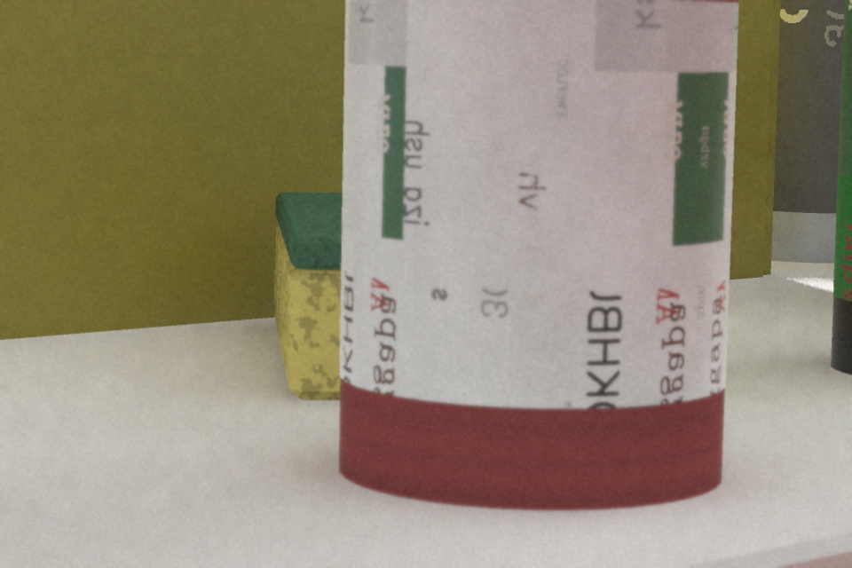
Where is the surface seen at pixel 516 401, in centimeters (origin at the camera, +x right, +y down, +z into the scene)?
(1.3, 1.7, 34.0)

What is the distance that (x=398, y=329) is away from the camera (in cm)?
34.7

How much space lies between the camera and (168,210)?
1.749ft

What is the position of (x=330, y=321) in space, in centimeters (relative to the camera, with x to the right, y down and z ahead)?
(-1.7, 0.7, 43.3)

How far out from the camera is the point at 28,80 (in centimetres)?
50.7

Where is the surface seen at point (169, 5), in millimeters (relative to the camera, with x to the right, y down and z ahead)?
(-57, -62, 528)

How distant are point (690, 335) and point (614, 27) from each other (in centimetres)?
4.7

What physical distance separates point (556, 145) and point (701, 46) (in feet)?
0.09

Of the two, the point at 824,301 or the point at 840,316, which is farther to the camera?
the point at 824,301

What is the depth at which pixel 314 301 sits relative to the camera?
43.2 centimetres

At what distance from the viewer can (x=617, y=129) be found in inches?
13.27

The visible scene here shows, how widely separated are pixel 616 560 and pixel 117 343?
0.22m

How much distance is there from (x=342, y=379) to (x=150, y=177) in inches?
6.93

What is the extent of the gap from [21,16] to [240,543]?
218 millimetres

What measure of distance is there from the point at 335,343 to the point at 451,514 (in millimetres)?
100

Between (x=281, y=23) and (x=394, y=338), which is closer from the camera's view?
(x=394, y=338)

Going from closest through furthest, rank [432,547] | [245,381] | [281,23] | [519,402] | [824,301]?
[432,547] < [519,402] < [245,381] < [281,23] < [824,301]

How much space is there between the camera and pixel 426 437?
345 millimetres

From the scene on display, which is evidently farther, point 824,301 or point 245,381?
point 824,301

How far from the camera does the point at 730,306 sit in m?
0.59

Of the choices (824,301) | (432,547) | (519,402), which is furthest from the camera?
(824,301)

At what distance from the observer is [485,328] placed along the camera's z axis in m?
0.34

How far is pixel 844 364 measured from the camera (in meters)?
0.48
